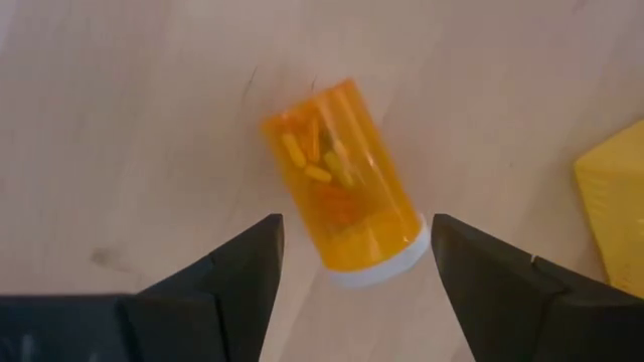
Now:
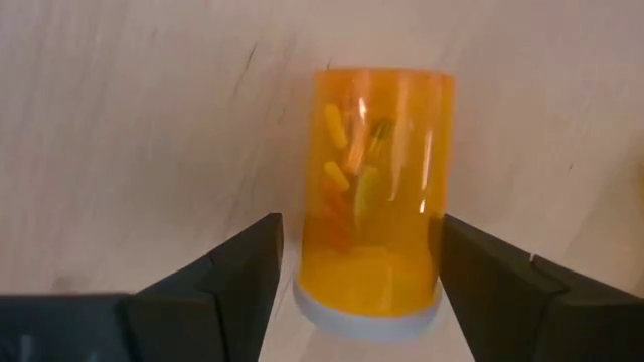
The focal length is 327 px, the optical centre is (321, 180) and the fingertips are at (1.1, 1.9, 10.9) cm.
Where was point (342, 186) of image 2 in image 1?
[326, 178]
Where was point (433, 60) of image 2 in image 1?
[396, 76]
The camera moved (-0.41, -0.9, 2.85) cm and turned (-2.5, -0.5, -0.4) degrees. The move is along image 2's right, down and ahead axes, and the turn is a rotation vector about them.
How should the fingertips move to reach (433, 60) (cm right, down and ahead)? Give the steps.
Match in image 1: (396, 76)
Lens distortion: small
Corrected for the turn = (396, 76) rotated by (2.5, 0.5, 0.4) degrees = (401, 60)
Disparity in x = 401 - 433 = -32 px
Pixels from centre = 401 - 321 = 80 px
Depth = (focal length * move right - pixels from centre * move ahead) / disparity = (327 * (-0.41) - 80 * 2.85) / (-32) = (-134.07 - 228) / (-32) = -362.07 / (-32) = 11.3 cm
Right of the camera = (x - centre x) * depth / focal length = (433 - 321) * 11.3 / 327 = 3.9 cm
Down from the camera = (y - centre y) * depth / focal length = (60 - 180) * 11.3 / 327 = -4.1 cm
Offset = (right, down, depth) - fingertips = (3.9, -4.1, 11.3) - (1.1, 1.9, 10.9) = (2.8, -6.0, 0.4) cm
Would closing now pinch that exact spot? no
